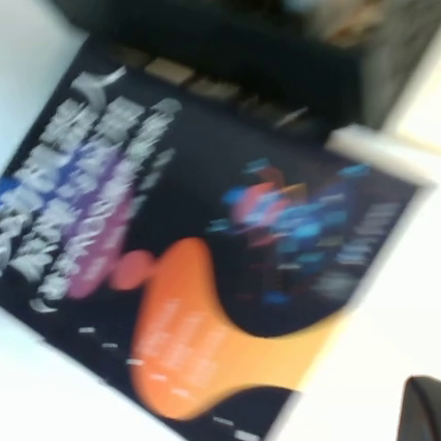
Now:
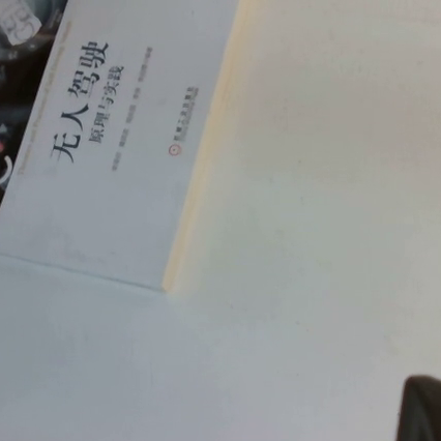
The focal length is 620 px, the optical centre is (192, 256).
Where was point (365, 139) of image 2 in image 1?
out of view
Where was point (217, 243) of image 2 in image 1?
out of view
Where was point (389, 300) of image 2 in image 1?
out of view
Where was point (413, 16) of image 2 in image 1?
out of view
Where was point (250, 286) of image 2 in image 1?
out of view
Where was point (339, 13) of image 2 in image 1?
out of view
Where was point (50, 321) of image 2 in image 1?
out of view
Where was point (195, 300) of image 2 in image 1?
out of view
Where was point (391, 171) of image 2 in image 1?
out of view
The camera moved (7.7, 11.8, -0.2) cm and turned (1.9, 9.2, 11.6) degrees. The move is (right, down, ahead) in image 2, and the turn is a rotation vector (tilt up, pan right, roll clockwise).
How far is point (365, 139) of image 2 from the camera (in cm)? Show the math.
In image 1: out of view, so can't triangulate
Depth: about 31.9 cm
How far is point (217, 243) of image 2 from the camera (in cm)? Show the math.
In image 1: out of view, so can't triangulate
Depth: about 32.0 cm
